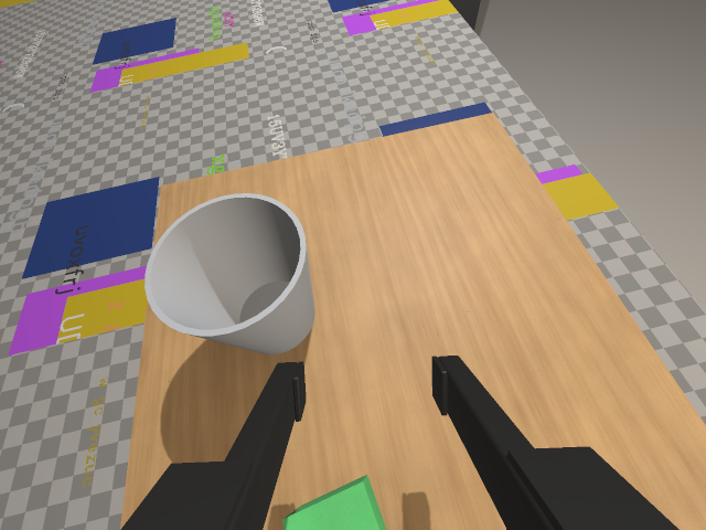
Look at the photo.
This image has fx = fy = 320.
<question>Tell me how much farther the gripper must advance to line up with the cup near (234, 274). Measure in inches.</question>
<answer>Close to 3.5 inches.</answer>
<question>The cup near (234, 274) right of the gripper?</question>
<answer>No</answer>
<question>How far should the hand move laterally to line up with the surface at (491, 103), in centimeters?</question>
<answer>It comes to 14.0 centimeters to the right.</answer>
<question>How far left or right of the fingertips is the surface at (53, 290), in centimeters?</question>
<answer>Something like 26.2 centimeters to the left.</answer>
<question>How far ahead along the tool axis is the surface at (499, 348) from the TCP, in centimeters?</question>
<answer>Something like 7.3 centimeters.</answer>
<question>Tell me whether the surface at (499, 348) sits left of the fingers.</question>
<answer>No</answer>
